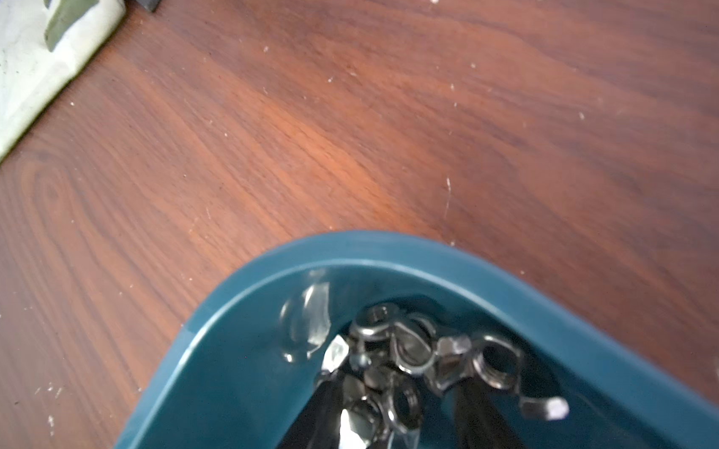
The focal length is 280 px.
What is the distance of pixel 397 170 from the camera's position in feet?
0.391

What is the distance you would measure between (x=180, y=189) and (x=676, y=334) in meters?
0.224

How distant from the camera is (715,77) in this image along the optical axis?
0.079 metres

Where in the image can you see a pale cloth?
[25,68]

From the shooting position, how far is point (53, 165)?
0.234m

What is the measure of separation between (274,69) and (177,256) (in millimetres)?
108

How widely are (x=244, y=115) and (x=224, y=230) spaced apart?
0.059 m

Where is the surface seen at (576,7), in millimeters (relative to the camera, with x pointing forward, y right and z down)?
(100, 80, -74)

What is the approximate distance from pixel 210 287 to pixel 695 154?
0.656 feet

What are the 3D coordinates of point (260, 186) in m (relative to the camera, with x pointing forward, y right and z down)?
(0.149, -0.049, -0.017)

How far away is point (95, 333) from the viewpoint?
183 millimetres

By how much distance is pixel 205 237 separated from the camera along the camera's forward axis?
0.524ft

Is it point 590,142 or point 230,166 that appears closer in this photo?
point 590,142

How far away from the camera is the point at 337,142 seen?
134mm

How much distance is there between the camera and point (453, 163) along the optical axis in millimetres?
110

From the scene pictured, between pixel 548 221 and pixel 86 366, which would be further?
pixel 86 366

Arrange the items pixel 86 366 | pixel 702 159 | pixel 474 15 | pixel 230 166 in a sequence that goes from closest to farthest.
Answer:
1. pixel 702 159
2. pixel 474 15
3. pixel 230 166
4. pixel 86 366

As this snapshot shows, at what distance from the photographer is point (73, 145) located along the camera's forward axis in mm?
227
